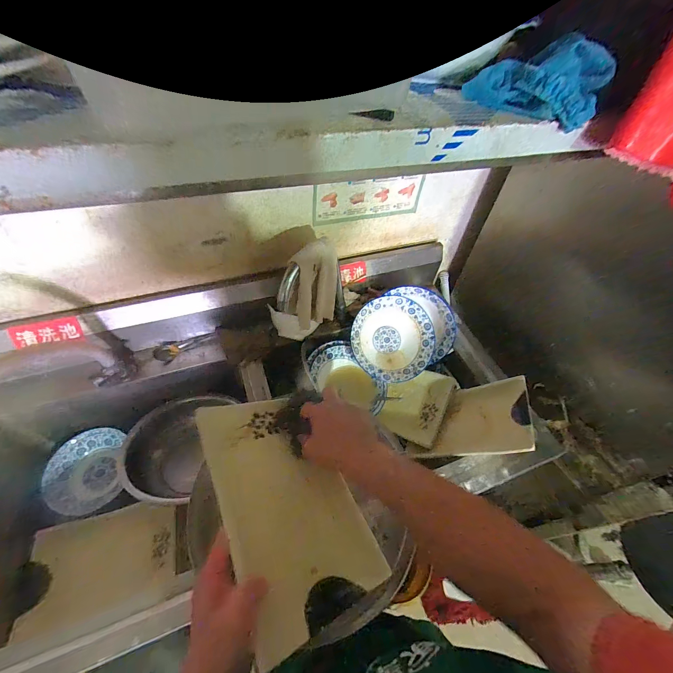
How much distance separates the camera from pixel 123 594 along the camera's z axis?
0.643 meters

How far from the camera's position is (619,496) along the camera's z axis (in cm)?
72.9

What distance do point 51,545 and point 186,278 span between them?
622 millimetres

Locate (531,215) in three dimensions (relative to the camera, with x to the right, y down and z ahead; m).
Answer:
(0.460, -0.284, 0.747)

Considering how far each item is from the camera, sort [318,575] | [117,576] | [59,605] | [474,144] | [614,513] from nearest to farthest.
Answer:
[474,144]
[318,575]
[59,605]
[117,576]
[614,513]

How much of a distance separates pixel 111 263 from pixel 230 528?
0.571 meters

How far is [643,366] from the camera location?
602 millimetres

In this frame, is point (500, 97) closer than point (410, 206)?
Yes

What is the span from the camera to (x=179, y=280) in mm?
732

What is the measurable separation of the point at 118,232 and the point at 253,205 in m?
0.259

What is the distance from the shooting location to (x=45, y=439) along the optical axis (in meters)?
0.753

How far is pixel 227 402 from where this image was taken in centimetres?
79.6

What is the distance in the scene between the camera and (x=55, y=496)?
29.23 inches

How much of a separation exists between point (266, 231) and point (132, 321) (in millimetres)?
376

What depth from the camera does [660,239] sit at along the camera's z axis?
1.546 ft

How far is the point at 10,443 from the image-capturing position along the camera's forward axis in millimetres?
700

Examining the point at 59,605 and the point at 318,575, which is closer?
the point at 318,575

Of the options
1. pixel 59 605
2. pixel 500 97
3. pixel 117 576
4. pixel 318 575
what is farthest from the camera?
pixel 117 576

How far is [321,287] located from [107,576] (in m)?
0.738

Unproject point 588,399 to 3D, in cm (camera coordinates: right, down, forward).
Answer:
(59.6, 15.0, 75.3)

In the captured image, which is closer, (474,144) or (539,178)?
(474,144)

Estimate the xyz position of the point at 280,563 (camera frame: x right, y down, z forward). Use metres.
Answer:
(-0.065, 0.263, 0.367)

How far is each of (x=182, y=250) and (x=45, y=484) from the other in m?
0.634
